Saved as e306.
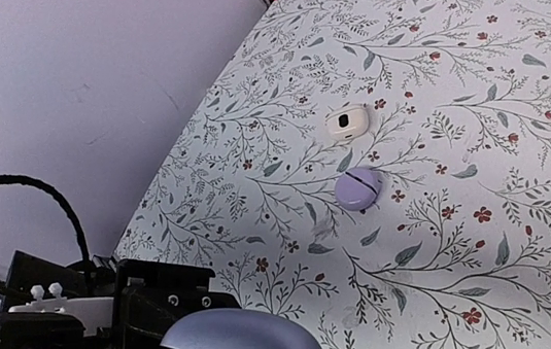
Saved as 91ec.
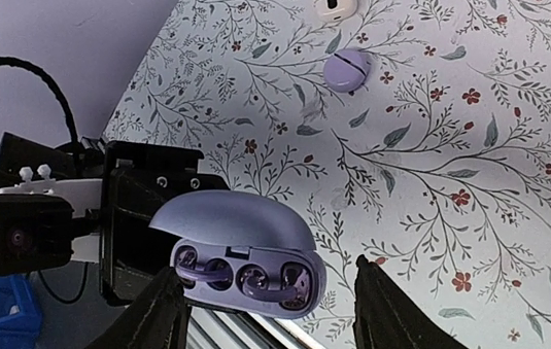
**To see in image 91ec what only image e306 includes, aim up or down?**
Up

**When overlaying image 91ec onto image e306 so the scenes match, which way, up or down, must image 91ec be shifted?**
Down

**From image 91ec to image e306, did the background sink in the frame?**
Yes

